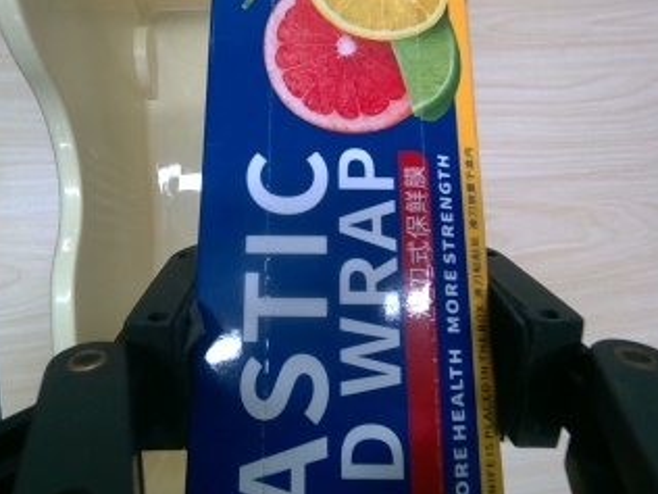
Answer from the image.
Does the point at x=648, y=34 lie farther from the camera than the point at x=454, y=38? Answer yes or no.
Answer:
yes
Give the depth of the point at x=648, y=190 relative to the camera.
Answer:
The range from the camera to the point at x=648, y=190 is 0.425m.
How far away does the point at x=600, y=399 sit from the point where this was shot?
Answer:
The point at x=600, y=399 is at a depth of 0.066m.
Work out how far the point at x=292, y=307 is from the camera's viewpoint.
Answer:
The depth at the point at x=292, y=307 is 0.081m.
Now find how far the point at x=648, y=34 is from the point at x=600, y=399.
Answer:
Taking depth into account, the point at x=600, y=399 and the point at x=648, y=34 are 0.483m apart.
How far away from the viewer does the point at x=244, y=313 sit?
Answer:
The estimated depth of the point at x=244, y=313 from the camera is 0.080m.
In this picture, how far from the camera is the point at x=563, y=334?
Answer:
The point at x=563, y=334 is at a depth of 0.076m.
